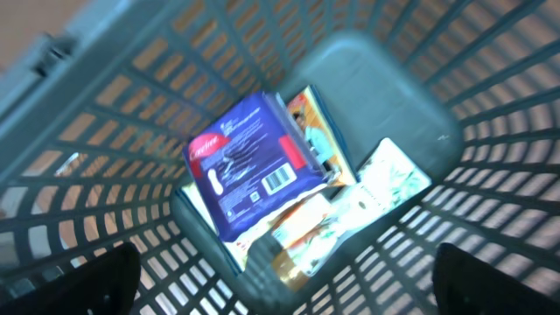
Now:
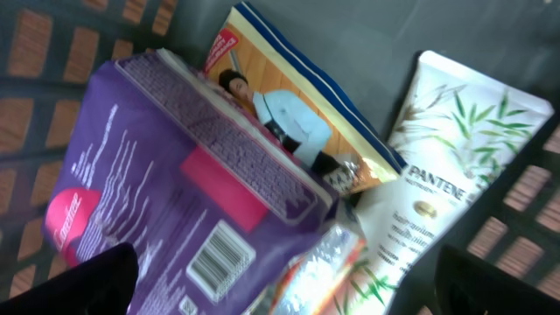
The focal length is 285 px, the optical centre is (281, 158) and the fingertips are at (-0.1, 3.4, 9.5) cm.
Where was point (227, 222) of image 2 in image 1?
[289, 164]
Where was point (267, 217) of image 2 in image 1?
[305, 167]
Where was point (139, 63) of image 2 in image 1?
[270, 96]
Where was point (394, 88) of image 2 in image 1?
[367, 150]
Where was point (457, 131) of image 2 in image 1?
[387, 177]
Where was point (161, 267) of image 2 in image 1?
[249, 177]
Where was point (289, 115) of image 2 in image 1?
[318, 140]
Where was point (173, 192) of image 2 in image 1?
[271, 147]
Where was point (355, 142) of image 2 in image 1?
[342, 163]
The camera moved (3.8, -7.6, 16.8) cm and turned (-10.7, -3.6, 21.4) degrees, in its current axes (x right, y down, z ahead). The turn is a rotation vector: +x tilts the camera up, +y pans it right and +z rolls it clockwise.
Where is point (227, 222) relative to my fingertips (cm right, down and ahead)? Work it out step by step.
In image 1: (289, 164)
Lens distortion: small
Without the rotation = (289, 164) rotated by (10.7, 3.6, -21.4) degrees = (299, 105)
Shift in y = 105 - 222 = -117 px
Pixels from centre = 105 - 158 = -53 px
Depth = (focal length * move down - pixels from centre * move ahead) / shift = (285 * (-7.6) - (-53) * 16.8) / (-117) = (-2166 - (-890.4)) / (-117) = -1275.6 / (-117) = 10.9 cm
Right of the camera = (x - centre x) * depth / focal length = (227 - 281) * 10.9 / 285 = -2.1 cm
Down from the camera = (y - centre y) * depth / focal length = (222 - 158) * 10.9 / 285 = 2.4 cm
Offset = (right, down, depth) - fingertips = (-2.1, 2.4, 10.9) - (-0.1, 3.4, 9.5) = (-2.0, -1.0, 1.4) cm
Between the fingers? no
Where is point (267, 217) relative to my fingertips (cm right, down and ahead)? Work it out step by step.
In image 1: (305, 167)
Lens distortion: small
Without the rotation = (305, 167) rotated by (10.7, 3.6, -21.4) degrees = (315, 101)
Shift in y = 101 - 217 = -116 px
Pixels from centre = 101 - 158 = -57 px
Depth = (focal length * move down - pixels from centre * move ahead) / shift = (285 * (-7.6) - (-57) * 16.8) / (-116) = (-2166 - (-957.6)) / (-116) = -1208.4 / (-116) = 10.4 cm
Right of the camera = (x - centre x) * depth / focal length = (267 - 281) * 10.4 / 285 = -0.5 cm
Down from the camera = (y - centre y) * depth / focal length = (217 - 158) * 10.4 / 285 = 2.2 cm
Offset = (right, down, depth) - fingertips = (-0.5, 2.2, 10.4) - (-0.1, 3.4, 9.5) = (-0.4, -1.2, 0.9) cm
Between the fingers? maybe
